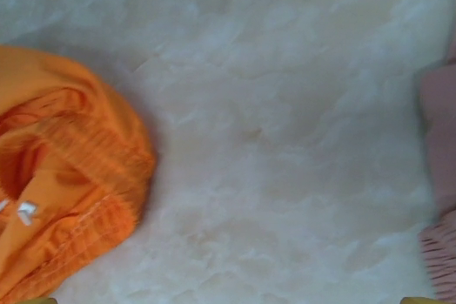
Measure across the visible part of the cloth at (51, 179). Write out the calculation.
Actual size: about 19.2 cm
Edges: (51, 55), (51, 291)
Apparent size = 291 - 55 = 236 px
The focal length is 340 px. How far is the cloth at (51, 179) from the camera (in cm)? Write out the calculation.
Depth = focal length * actual size / apparent size = 340 * 19.2 / 236 = 27.7 cm
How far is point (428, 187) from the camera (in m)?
0.207
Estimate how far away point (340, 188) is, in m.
0.226
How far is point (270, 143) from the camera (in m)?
0.251
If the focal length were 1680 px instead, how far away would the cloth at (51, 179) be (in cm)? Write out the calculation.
Depth = focal length * actual size / apparent size = 1680 * 19.2 / 236 = 136.7 cm
